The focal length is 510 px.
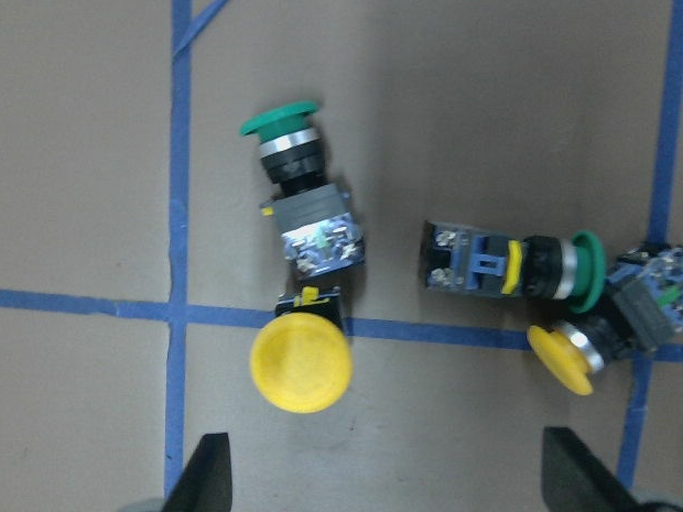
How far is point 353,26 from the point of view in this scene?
0.24m

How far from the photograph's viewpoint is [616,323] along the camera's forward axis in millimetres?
237

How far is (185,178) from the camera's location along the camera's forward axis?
25.6 centimetres

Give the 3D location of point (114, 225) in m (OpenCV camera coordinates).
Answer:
(-0.115, -0.016, 0.259)

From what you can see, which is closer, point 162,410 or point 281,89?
point 281,89

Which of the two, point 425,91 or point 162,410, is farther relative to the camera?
point 162,410

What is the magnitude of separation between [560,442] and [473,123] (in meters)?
0.16

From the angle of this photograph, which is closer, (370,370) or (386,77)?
(386,77)

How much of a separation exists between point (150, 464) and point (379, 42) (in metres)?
0.25

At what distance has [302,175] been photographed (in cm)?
22.6

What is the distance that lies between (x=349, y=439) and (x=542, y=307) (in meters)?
0.12

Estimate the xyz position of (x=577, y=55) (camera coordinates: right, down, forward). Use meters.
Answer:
(0.113, -0.096, 0.245)

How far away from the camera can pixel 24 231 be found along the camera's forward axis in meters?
0.26

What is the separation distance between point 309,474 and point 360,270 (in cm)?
11.5

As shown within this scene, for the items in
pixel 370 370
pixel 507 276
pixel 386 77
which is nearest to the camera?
pixel 507 276

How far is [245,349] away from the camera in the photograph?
26.7 cm

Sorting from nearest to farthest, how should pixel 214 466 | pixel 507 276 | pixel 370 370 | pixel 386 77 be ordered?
pixel 214 466, pixel 507 276, pixel 386 77, pixel 370 370

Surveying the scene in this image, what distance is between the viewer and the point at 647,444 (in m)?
0.27

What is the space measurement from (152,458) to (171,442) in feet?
0.05

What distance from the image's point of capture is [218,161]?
25.4cm

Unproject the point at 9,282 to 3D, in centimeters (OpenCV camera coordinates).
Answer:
(-17.2, 1.4, 26.4)

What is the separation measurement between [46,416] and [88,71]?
0.18m

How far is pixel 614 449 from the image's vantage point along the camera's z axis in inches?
10.73
